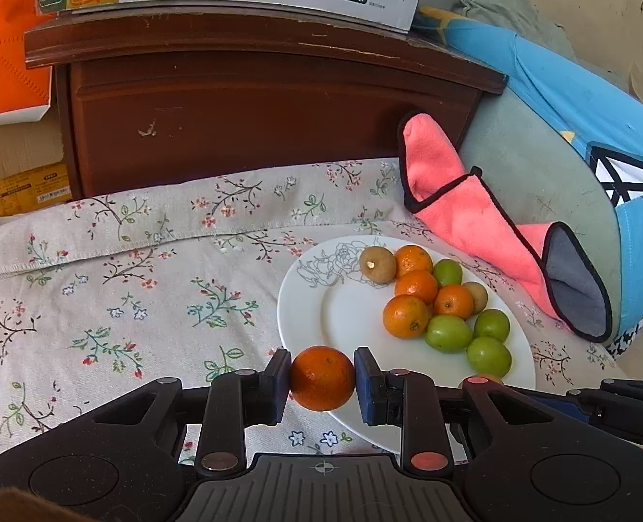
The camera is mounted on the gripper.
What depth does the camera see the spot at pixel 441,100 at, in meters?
About 0.366 m.
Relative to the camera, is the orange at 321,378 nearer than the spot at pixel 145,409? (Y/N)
N.
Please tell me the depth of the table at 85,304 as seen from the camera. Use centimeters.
About 21.2 cm.
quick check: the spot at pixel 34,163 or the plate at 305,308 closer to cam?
The plate at 305,308.
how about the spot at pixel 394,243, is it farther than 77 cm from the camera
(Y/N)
N.
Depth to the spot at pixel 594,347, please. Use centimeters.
About 29.6 cm.
